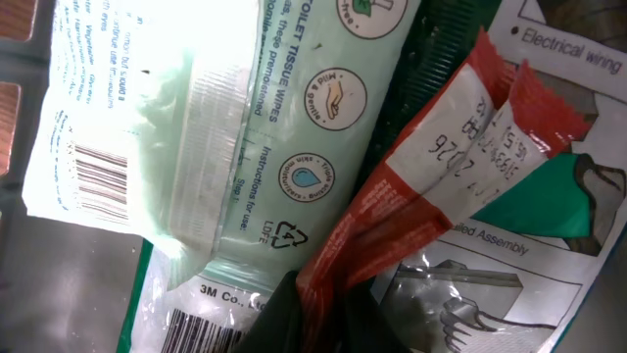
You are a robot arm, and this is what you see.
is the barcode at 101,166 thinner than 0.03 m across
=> yes
